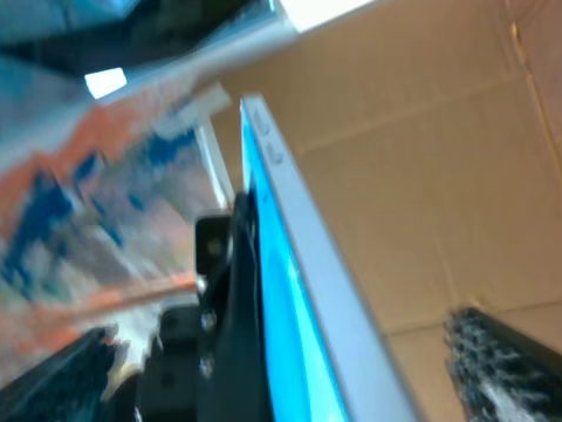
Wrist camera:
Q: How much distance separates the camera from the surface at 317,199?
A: ~74.4 cm
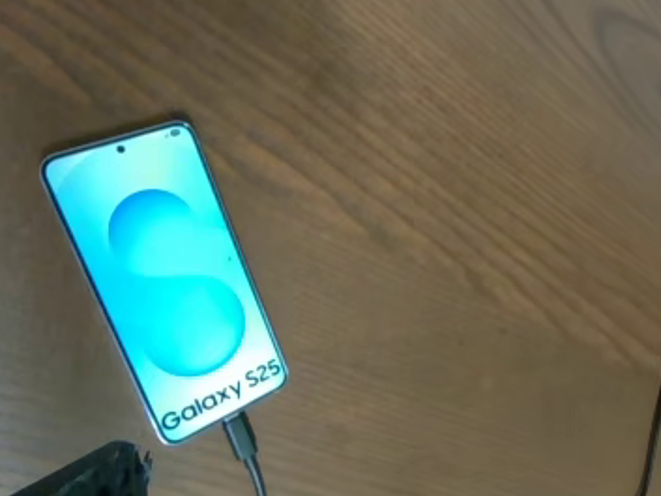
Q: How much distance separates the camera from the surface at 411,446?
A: ~38.1 cm
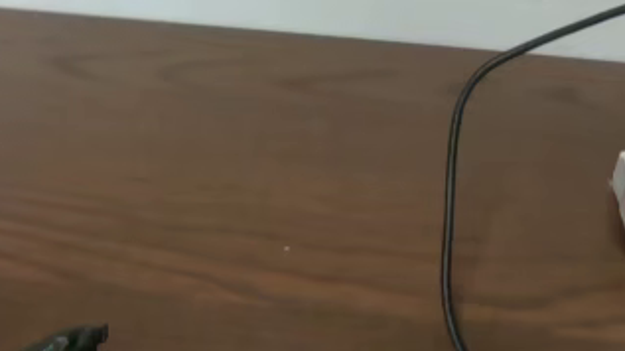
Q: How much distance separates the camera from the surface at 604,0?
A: ~54.5 cm
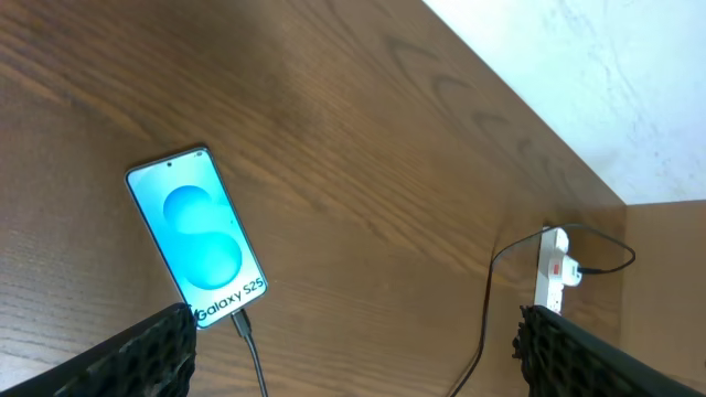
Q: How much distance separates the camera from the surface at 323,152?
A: ~39.9 cm
